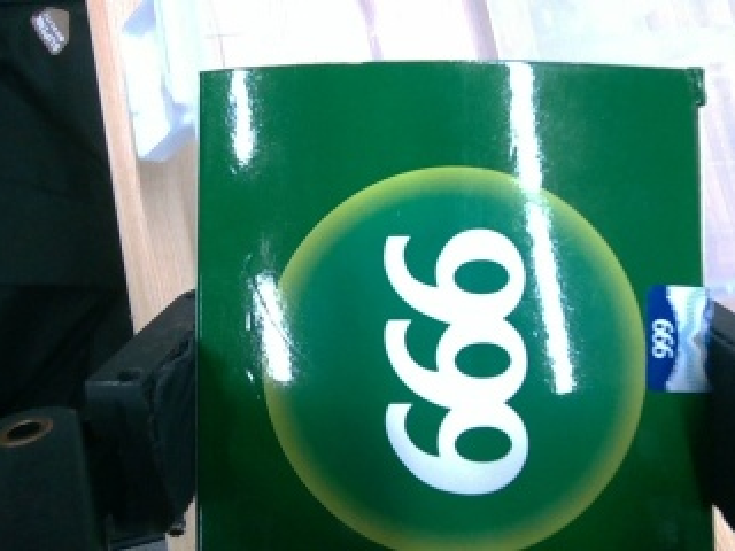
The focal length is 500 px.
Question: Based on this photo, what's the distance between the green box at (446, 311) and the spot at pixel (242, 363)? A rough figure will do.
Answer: 3 cm or so.

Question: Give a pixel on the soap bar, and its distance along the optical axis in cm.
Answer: I can't see the soap bar here.

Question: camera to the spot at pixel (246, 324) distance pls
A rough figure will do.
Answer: Its depth is about 7 cm.

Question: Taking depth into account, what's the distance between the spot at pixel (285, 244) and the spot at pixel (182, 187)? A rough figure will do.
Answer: Somewhere around 24 cm.

